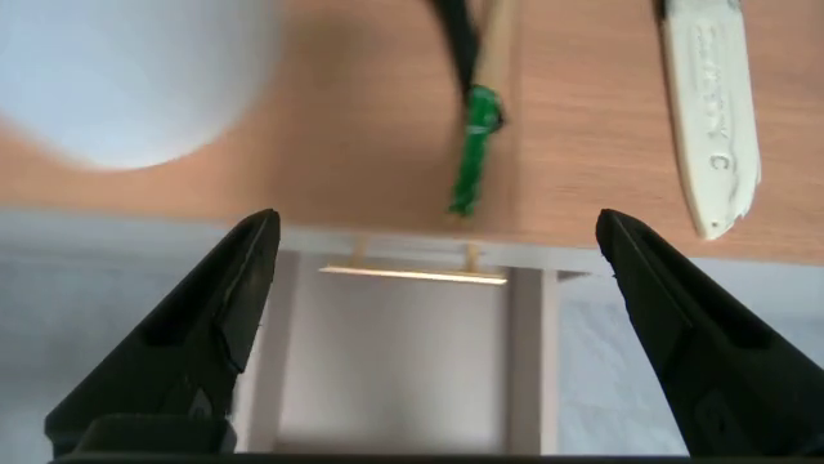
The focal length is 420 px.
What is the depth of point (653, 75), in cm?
23.0
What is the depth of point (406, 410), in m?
0.58
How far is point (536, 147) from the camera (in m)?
0.22
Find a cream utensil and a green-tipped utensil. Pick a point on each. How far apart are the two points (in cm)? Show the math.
Cream utensil: pixel (711, 116), depth: about 21.8 cm
Green-tipped utensil: pixel (473, 156), depth: about 21.6 cm
Offset in the image plane: about 12.8 cm
Depth offset = 21.8 - 21.6 = 0.2 cm
Total distance = sqrt(offset in the image plane^2 + depth offset^2) = sqrt(12.8^2 + 0.2^2) = 12.8 cm
